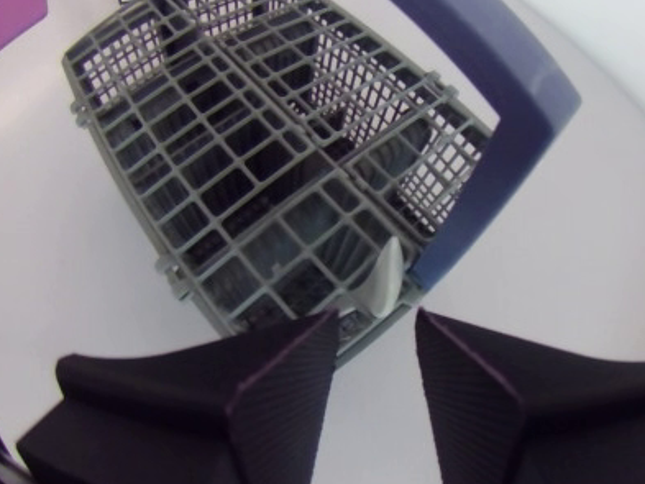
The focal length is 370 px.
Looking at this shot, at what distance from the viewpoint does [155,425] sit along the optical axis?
4.3cm

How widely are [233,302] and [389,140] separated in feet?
0.304

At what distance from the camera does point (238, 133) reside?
0.149 meters

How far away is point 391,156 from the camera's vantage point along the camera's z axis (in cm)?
15.5

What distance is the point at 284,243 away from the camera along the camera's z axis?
135 mm

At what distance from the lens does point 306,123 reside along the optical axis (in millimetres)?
152

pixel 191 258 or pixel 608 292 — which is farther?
pixel 608 292

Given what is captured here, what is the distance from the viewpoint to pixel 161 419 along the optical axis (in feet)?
0.140

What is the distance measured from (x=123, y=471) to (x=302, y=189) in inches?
4.52

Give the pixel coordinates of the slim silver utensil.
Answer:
(383, 278)

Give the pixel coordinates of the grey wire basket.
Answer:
(141, 191)

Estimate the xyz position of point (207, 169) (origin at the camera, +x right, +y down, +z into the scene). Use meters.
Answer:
(-0.048, -0.029, 0.146)

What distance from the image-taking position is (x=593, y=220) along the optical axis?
29.0 centimetres

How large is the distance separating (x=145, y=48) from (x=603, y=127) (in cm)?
46.7

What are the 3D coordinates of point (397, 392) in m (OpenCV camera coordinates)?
(0.047, 0.101, 0.231)

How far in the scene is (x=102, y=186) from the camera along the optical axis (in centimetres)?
26.3

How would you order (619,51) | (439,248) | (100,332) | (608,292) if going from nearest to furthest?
(439,248)
(100,332)
(608,292)
(619,51)

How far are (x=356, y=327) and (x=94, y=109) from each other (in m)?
0.157

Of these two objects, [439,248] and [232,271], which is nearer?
[439,248]
